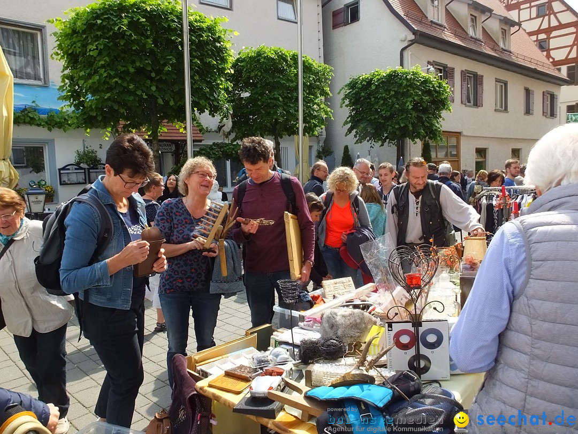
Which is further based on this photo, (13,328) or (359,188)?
(359,188)

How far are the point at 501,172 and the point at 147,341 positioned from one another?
7148 mm

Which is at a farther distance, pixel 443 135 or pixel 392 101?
pixel 443 135

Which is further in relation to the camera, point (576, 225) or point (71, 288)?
point (71, 288)

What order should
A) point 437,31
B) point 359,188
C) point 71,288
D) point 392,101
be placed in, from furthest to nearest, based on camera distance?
point 437,31 > point 392,101 > point 359,188 > point 71,288

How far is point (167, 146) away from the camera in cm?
1293

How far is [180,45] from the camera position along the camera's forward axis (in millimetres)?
8719

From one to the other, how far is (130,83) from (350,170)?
5.43 meters

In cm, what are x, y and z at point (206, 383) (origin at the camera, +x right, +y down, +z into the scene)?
(-43, 88, 223)

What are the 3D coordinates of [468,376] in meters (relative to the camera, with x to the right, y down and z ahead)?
(0.91, 0.81, 2.14)

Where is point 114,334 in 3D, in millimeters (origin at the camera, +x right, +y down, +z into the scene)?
(-983, 663, 2387)

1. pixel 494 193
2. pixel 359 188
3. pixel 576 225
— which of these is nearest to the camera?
pixel 576 225

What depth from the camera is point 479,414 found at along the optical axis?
1.51 meters

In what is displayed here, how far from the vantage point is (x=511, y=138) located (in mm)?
22188

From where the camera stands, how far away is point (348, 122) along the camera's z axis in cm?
1497

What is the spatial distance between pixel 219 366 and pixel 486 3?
26064mm

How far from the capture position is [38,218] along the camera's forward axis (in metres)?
8.90

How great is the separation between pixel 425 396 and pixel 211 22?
8970 mm

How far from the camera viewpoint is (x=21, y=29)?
34.8ft

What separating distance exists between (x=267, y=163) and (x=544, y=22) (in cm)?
3557

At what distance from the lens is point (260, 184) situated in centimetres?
340

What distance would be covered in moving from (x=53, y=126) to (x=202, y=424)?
10.6 meters

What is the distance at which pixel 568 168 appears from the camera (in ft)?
4.73
